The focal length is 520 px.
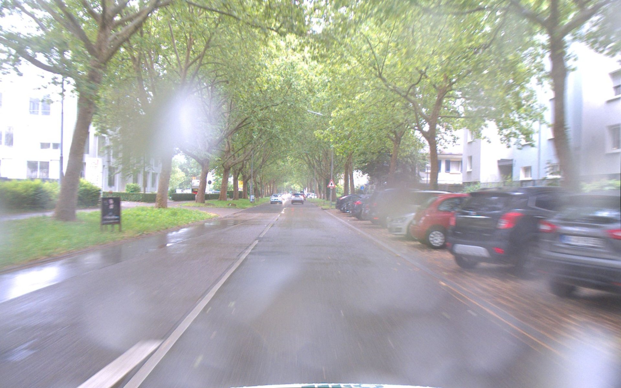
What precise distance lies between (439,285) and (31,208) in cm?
2511

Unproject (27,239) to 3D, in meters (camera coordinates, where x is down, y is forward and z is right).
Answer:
(1.34, 15.19, -8.38)

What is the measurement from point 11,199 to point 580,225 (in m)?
25.8

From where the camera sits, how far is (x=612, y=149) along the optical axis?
28364 mm

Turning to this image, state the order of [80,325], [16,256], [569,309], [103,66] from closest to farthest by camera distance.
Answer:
[80,325] < [569,309] < [16,256] < [103,66]

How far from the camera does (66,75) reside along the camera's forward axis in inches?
803

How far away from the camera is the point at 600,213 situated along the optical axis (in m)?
7.53

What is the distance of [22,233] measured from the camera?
16.7 m

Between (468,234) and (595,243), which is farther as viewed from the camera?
(468,234)

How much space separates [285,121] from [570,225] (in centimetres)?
4122

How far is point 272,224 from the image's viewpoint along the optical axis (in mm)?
27194

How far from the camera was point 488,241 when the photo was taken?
9.76m

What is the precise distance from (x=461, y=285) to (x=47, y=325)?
6.33 metres

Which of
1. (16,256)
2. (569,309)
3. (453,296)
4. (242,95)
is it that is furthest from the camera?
(242,95)

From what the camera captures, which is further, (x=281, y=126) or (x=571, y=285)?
(x=281, y=126)

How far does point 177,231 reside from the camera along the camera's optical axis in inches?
890

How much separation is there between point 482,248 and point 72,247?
10.6 m

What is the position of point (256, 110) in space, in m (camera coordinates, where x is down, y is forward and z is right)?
(-6.41, 43.85, -4.94)

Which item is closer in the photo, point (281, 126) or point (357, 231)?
point (357, 231)

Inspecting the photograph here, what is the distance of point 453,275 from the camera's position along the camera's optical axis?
33.1 feet

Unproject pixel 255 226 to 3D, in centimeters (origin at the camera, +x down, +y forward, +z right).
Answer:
(167, 2569, -297)

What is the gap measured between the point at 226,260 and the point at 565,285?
7945mm

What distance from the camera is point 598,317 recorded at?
6.66 metres
